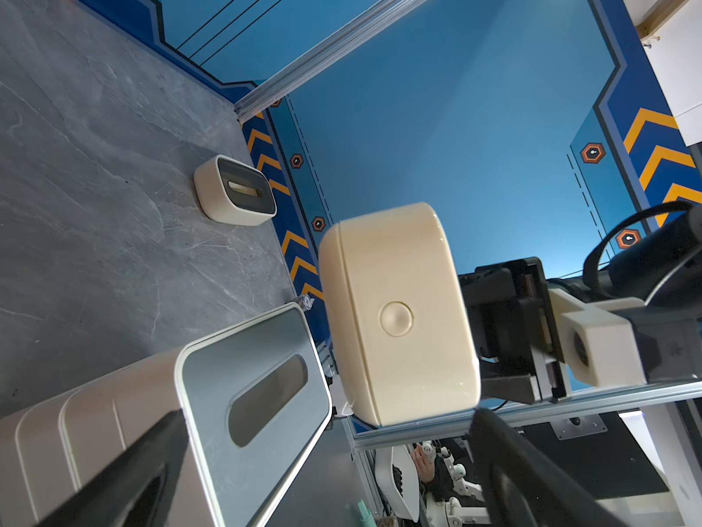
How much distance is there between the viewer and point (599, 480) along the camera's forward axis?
0.77 metres

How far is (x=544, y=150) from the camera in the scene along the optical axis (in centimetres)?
70.4

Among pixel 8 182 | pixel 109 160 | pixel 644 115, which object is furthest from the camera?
pixel 644 115

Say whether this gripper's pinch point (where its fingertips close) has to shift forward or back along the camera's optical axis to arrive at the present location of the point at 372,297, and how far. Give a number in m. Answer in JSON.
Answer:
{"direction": "forward", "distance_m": 0.057}

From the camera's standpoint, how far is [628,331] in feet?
0.51

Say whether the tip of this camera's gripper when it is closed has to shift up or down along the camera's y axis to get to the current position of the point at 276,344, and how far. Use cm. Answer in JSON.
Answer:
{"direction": "down", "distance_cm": 2.1}

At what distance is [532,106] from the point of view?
704mm

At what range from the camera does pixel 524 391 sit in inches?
8.85

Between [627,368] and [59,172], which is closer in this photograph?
[627,368]

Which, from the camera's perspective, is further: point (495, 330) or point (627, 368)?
point (495, 330)

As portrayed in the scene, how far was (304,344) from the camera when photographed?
1.040ft

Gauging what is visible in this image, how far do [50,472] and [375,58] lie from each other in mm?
939

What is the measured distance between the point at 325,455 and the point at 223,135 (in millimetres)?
795

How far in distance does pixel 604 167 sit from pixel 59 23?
1036 mm

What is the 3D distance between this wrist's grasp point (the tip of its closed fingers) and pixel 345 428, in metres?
0.85

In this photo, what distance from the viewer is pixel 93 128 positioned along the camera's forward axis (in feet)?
1.36

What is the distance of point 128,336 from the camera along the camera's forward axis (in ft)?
1.23

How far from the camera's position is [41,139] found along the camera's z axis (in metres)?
0.34

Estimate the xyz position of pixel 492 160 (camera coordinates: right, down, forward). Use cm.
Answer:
(33.9, -23.5, 73.6)

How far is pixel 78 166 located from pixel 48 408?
313mm

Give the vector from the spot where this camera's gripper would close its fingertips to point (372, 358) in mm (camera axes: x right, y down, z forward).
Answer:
(17, -4, 55)

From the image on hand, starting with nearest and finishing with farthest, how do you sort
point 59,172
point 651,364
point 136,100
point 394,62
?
point 651,364 → point 59,172 → point 136,100 → point 394,62

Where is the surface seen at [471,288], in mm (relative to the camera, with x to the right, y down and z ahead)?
(91, 17, 233)

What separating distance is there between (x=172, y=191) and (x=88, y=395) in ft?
1.34

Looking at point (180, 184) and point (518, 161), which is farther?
point (518, 161)

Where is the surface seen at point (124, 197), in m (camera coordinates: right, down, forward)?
(-0.348, -0.094, 0.428)

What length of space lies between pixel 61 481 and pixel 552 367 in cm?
37.6
